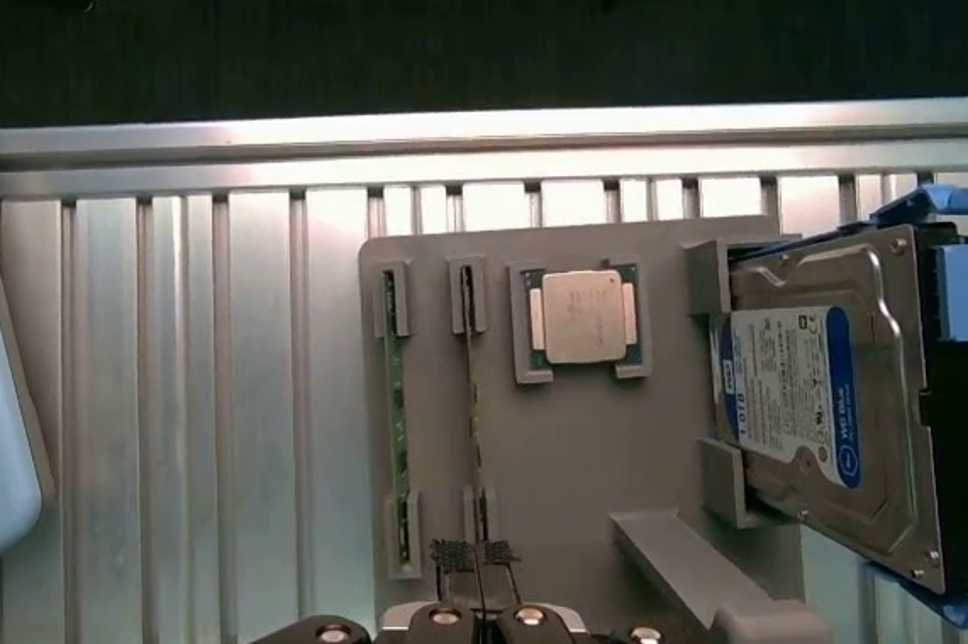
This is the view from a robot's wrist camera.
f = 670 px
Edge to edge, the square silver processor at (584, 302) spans 1.5 inches.
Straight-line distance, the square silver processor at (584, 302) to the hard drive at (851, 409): 5.0 inches.
